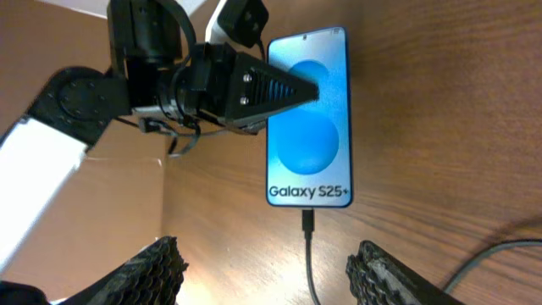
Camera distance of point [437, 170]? 229 millimeters.
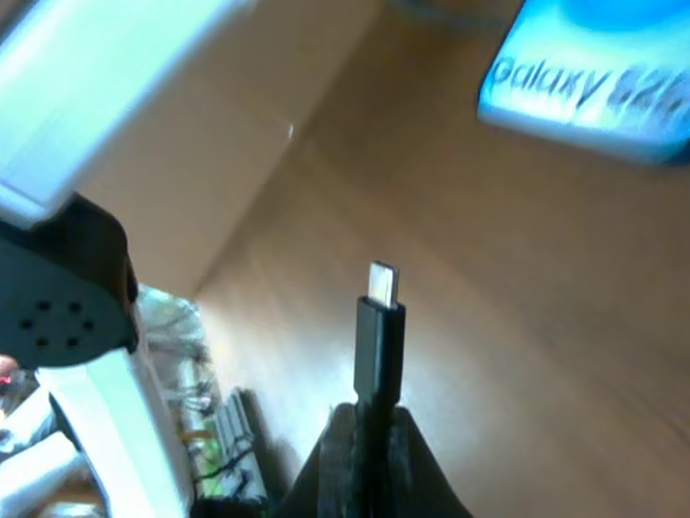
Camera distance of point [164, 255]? 911 millimeters.
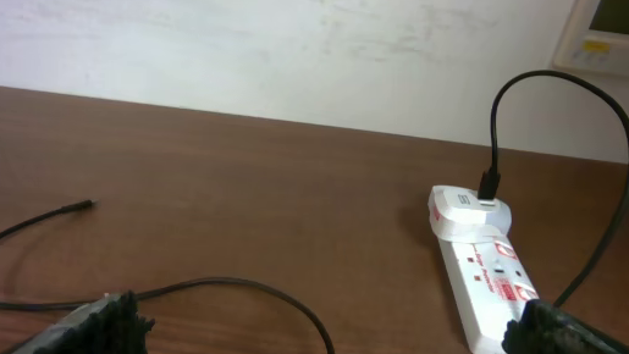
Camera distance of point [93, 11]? 564 millimeters.
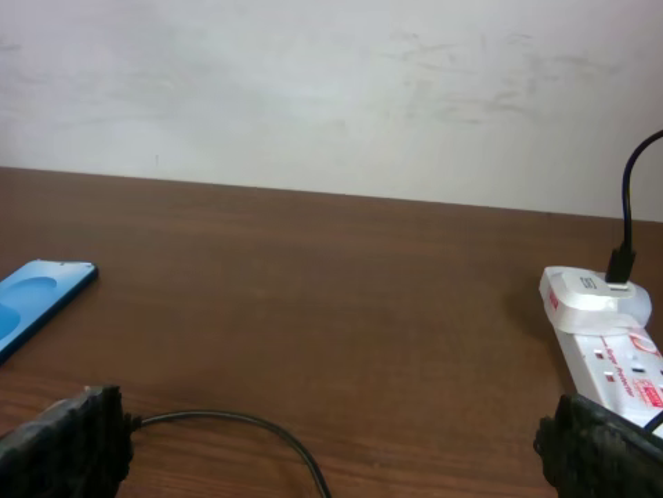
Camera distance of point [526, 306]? 415 millimeters.
